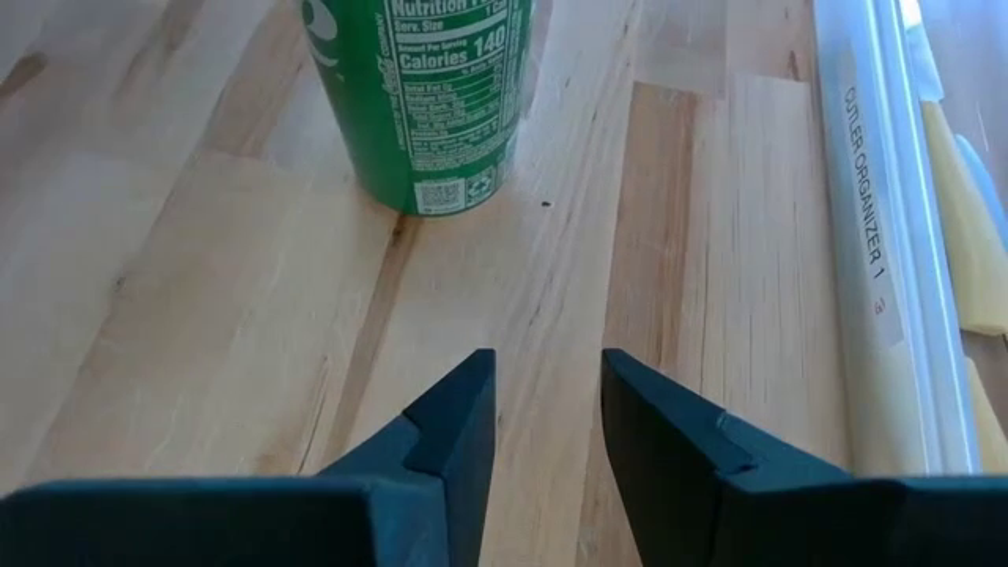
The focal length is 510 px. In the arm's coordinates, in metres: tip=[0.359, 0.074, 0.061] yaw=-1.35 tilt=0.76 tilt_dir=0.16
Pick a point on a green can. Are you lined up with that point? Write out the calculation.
Green can: at (419, 95)
Spot straight below the gripper: (522, 418)
Error right in the picture ≈ -0.033 m
Error up in the picture ≈ 0.072 m
Picture right, in the arm's axes = (cos(yaw), sin(yaw)) = (cos(-1.35), sin(-1.35)) = (0.219, -0.976)
Picture up, in the arm's axes = (-sin(yaw), cos(yaw)) = (0.976, 0.219)
Move = error right · picture right + error up · picture up = -0.033 · (0.219, -0.976) + 0.072 · (0.976, 0.219) = (0.063, 0.048) m
New position = tip + move = (0.359, 0.074) + (0.063, 0.048) = (0.422, 0.122) m
Length of the move = √(0.063² + 0.048²) = 0.079 m
Lined up (within 0.02 m)? 0.079 ≥ 0.02, so no
